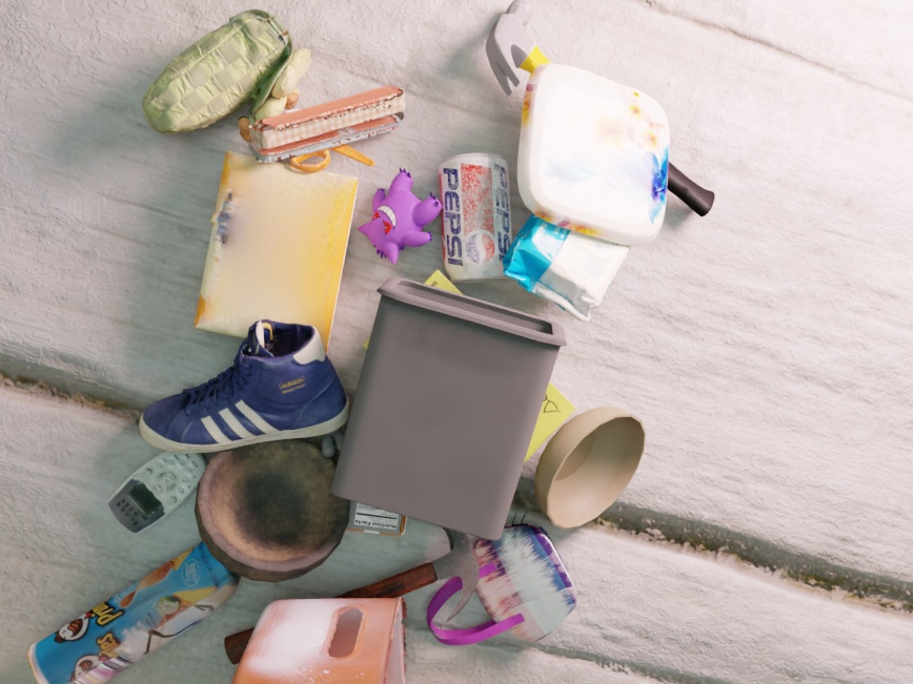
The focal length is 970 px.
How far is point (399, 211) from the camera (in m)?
1.05
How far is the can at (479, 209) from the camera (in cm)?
107.8
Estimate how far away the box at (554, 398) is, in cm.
108.2
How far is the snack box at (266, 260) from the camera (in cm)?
105.1
